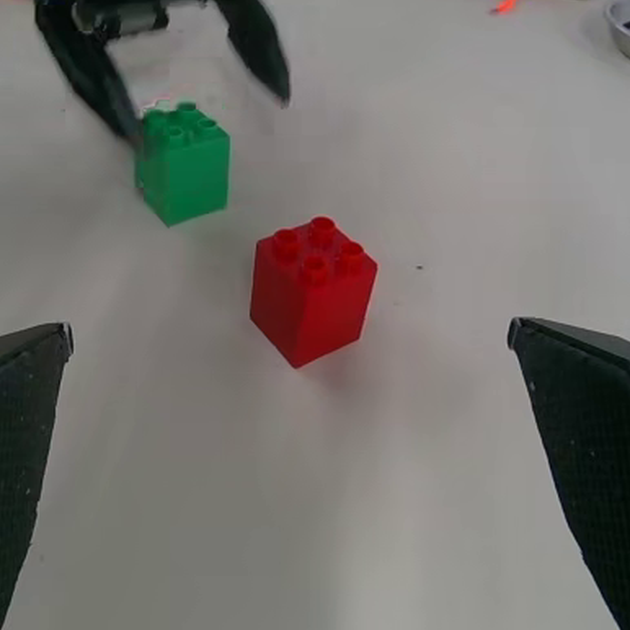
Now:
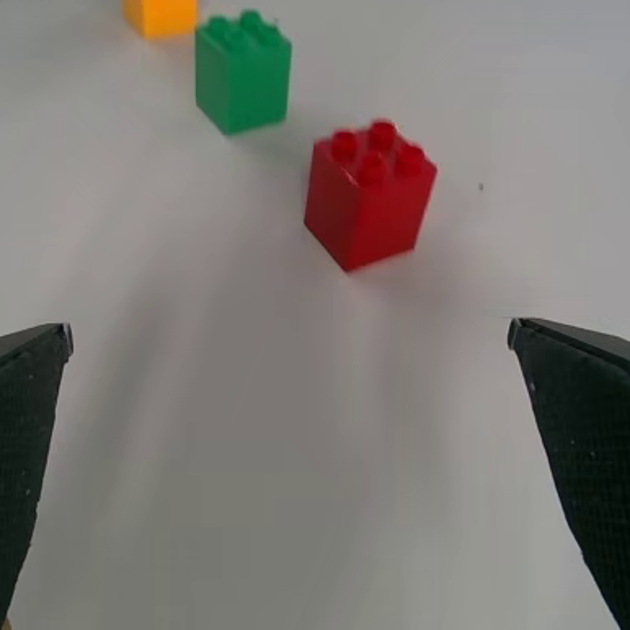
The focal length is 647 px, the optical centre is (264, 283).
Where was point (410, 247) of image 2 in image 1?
[355, 339]
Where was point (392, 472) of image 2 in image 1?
[351, 581]
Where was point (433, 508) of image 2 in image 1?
[394, 616]
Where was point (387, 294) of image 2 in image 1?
[335, 387]
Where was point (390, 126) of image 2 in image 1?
[330, 223]
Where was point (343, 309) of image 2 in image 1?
[293, 406]
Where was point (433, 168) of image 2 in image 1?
[374, 265]
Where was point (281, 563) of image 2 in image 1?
out of view
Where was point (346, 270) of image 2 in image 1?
[294, 365]
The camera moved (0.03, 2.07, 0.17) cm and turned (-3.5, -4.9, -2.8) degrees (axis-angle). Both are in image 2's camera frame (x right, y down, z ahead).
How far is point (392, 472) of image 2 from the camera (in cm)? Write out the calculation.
Match in image 1: (351, 581)
Lens distortion: small
Without the rotation = (351, 581) rotated by (3.5, 4.9, 2.8) degrees = (391, 543)
Disparity in y = 543 - 472 = 71 px
Pixels from centre = 543 - 283 = 260 px
Depth = (focal length * move down - pixels from centre * move ahead) / disparity = (647 * 2.07 - 260 * 0.17) / 71 = (1339.29 - 44.2) / 71 = 1295.09 / 71 = 18.2 cm
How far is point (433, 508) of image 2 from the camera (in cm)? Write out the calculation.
Match in image 1: (394, 616)
Lens distortion: too large to triangulate
Estimated depth: about 17.0 cm
